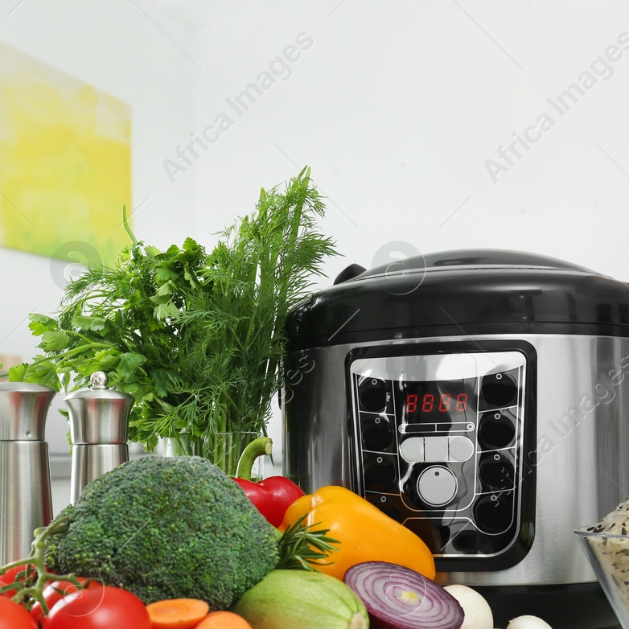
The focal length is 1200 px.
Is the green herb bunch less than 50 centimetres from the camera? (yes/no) No.
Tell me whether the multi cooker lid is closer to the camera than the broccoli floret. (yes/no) No.
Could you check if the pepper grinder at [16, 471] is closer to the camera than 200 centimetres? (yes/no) Yes.
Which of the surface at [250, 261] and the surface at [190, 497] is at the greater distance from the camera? surface at [250, 261]
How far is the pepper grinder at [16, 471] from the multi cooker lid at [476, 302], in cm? 34.3
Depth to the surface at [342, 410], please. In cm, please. 90.5
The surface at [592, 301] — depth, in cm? 86.4
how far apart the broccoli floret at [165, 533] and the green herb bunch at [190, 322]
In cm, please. 27.7
